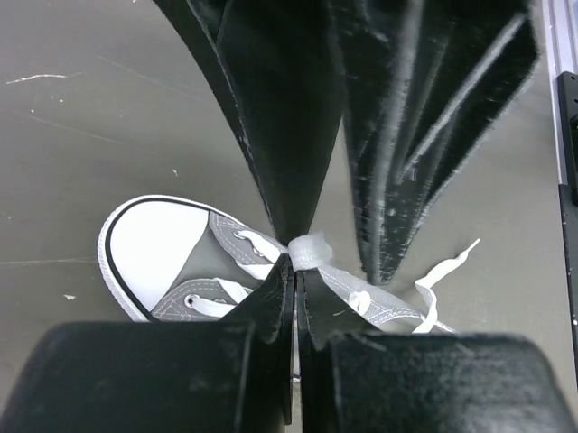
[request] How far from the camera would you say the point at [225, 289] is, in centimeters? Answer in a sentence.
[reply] The camera is separated from the point at [225, 289] by 20.7 centimeters.
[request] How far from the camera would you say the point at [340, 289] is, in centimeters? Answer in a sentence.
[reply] The camera is separated from the point at [340, 289] by 21.1 centimeters.
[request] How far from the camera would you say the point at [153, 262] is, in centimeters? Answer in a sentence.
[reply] The camera is separated from the point at [153, 262] by 20.7 centimeters.
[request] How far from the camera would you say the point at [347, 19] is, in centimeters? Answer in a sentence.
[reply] The camera is separated from the point at [347, 19] by 6.4 centimeters.
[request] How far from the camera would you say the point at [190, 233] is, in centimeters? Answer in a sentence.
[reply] The camera is separated from the point at [190, 233] by 21.6 centimeters.
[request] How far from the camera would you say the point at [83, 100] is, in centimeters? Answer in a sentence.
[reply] The camera is separated from the point at [83, 100] by 28.0 centimeters.
